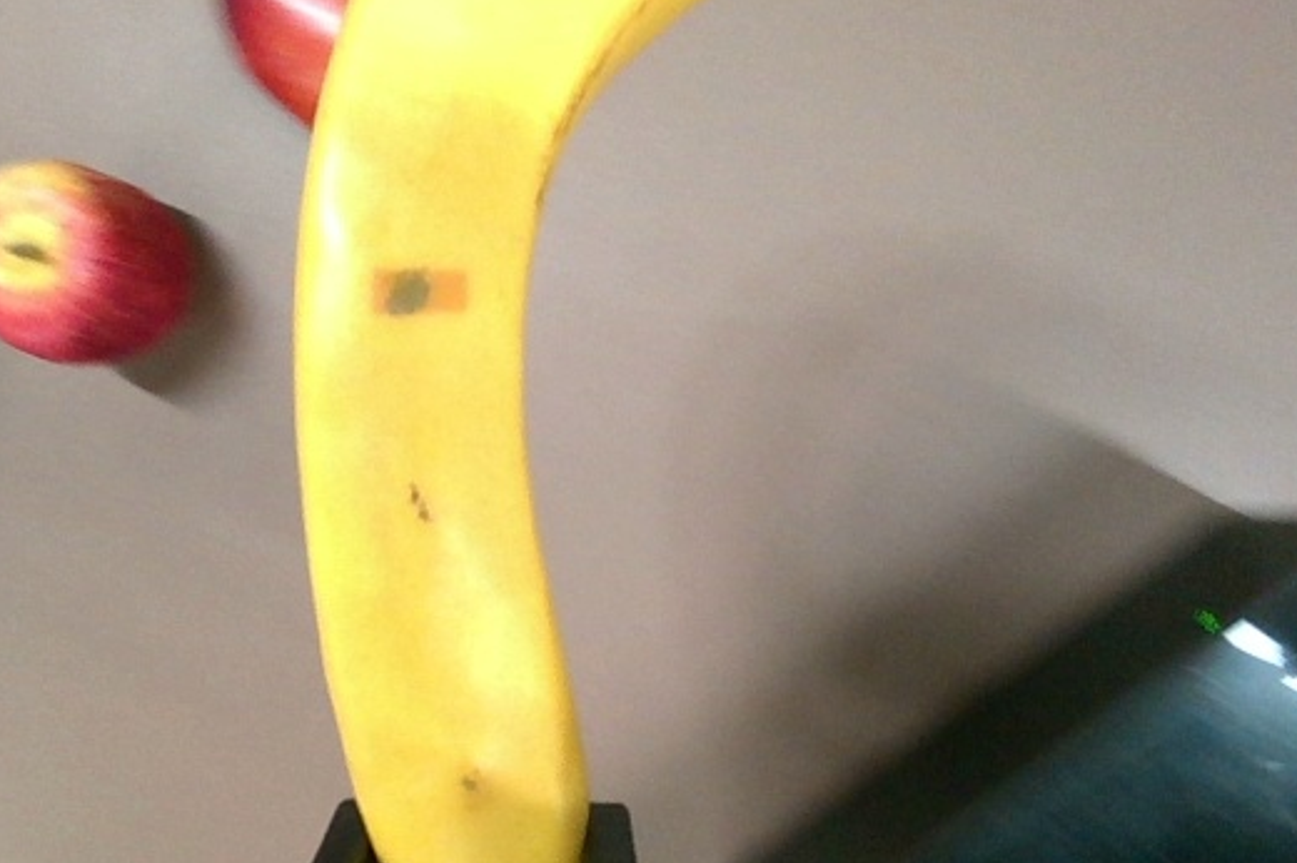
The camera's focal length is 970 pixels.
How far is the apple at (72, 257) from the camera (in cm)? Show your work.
Physical size ≈ 6.7 cm
Edge pixels: (40, 355), (101, 172)
Size in the image = sqrt((101 - 40)^2 + (355 - 172)^2) = 193 px
Depth = focal length * physical size / size in the image = 970 * 6.7 / 193 = 33.7 cm
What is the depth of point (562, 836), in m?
0.136
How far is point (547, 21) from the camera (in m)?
0.110
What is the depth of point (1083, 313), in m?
0.321
